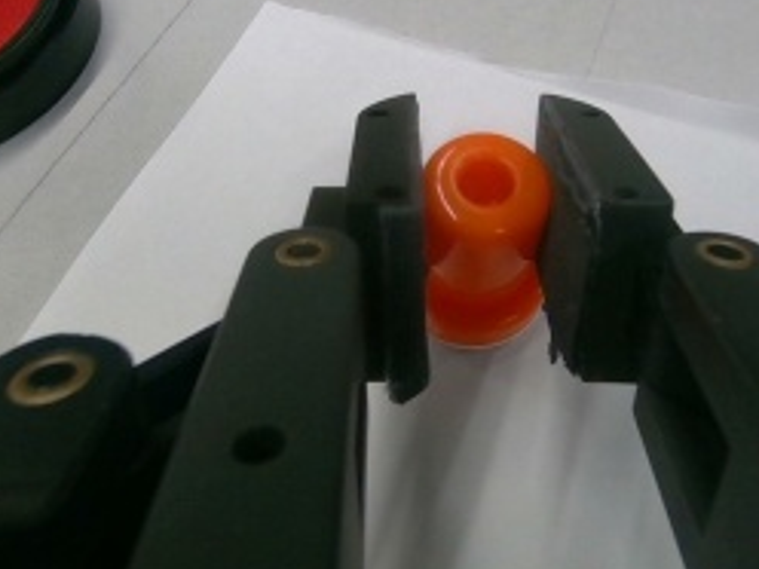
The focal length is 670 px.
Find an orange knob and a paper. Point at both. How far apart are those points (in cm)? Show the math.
Orange knob: pixel (482, 178), depth ≈ 9.9 cm
Paper: pixel (515, 503), depth ≈ 9.9 cm
Difference in the image plane ≈ 4.9 cm
Depth difference = 9.9 − 9.9 = 0.0 cm
Total distance = √(difference in the image plane² + depth difference²) = √(4.9² + 0.0²) = 4.9 cm
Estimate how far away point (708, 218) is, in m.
0.124
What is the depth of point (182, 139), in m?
0.133
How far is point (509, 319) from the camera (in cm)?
10.4
